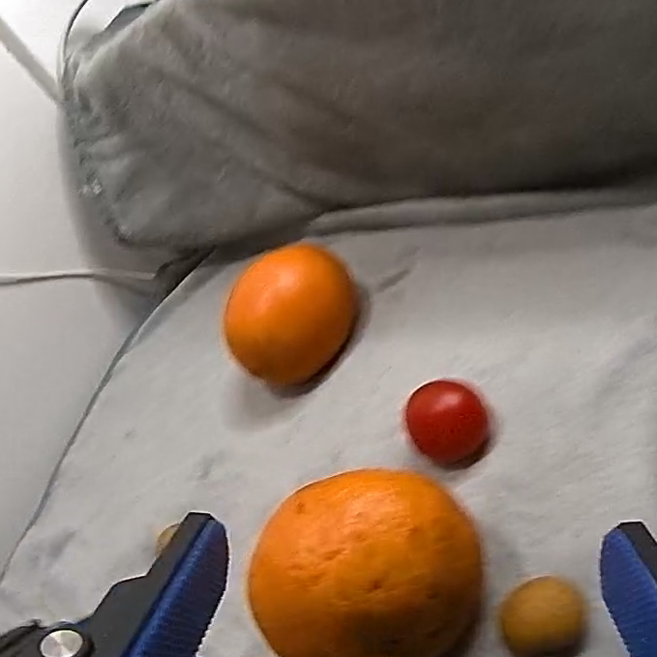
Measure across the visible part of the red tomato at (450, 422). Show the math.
Physical size: about 3.2 cm
Opposite edges: (410, 443), (488, 404)
Size in the image = sqrt((488 - 410)^2 + (443 - 404)^2) = 87 px
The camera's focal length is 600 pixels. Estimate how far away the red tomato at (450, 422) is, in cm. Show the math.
Depth = focal length * physical size / size in the image = 600 * 3.2 / 87 = 22.1 cm
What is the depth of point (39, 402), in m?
0.40
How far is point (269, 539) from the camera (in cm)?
16.6
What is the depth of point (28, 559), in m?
0.34
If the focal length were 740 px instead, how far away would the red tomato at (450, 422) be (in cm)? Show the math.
Depth = focal length * physical size / size in the image = 740 * 3.2 / 87 = 27.2 cm
